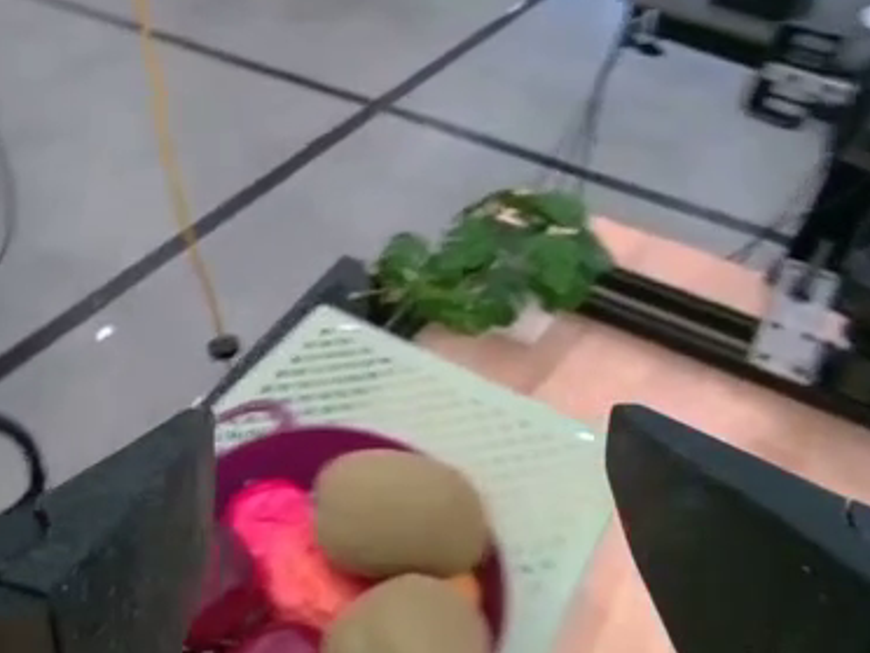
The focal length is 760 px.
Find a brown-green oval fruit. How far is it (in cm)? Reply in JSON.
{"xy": [403, 525], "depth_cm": 28.8}
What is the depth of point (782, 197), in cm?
254.0
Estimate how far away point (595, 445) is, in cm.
44.9
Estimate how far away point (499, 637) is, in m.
0.292
